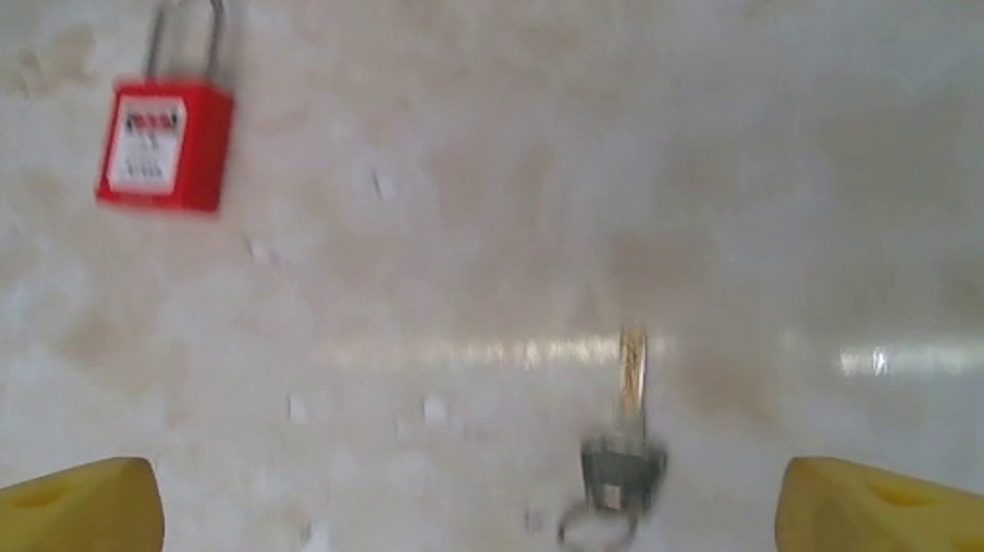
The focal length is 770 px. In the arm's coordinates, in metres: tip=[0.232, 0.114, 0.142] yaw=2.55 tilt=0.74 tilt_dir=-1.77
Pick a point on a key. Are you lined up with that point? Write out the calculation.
Key: at (624, 448)
Going straight down, the gripper lands at: (620, 428)
Error right in the picture: about 0.001 m
Error up in the picture: about -0.005 m
Picture right, in the arm's axes = (cos(yaw), sin(yaw)) = (cos(2.55), sin(2.55)) = (-0.830, 0.558)
Picture up, in the arm's axes = (-sin(yaw), cos(yaw)) = (-0.558, -0.830)
Move = error right * picture right + error up * picture up = 0.001 * (-0.830, 0.558) + (-0.005) * (-0.558, -0.830) = (0.002, 0.005) m
Target = tip + move = (0.232, 0.114) + (0.002, 0.005) = (0.234, 0.119) m
Distance to move = sqrt(0.002^2 + 0.005^2) = 0.005 m
Lined up (within 0.02 m)? 0.005 < 0.02, so yes
